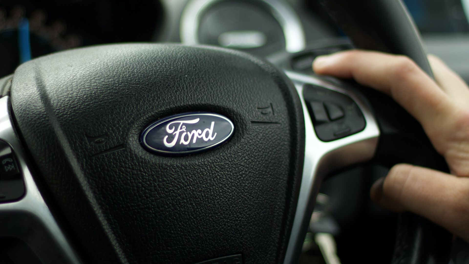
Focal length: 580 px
Prompt: Checking: how far is the black control button at pixel column 335, row 113 from my camera right now, in centimeters? Answer in a sentence.
Response: It's roughly 39.0 centimeters from the lens.

Prompt: Depth estimate for the blue oval badge at pixel column 187, row 133, please. I need it in centimeters. Answer in a sentence.
Response: The depth is 33.8 centimeters.

Prompt: Tell me how far into the scene the point at column 117, row 69 sits, measured from the camera. I need it in centimeters. Answer in a sentence.
Response: I'd estimate 34.7 centimeters.

Prompt: dist the blue oval badge at pixel column 187, row 133 to the black control button at pixel column 335, row 113, in centimeters? Answer in a sentence.
Response: My estimate is 10.9 centimeters.

